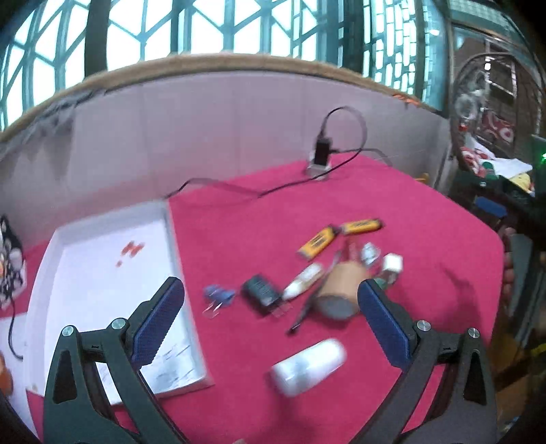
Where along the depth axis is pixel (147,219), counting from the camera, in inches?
12.9 inches
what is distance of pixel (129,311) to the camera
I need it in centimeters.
19.4 centimeters
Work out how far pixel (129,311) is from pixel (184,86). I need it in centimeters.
38.2 centimeters
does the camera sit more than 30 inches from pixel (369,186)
Nope
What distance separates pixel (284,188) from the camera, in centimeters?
43.9 centimeters
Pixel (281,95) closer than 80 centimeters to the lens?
Yep
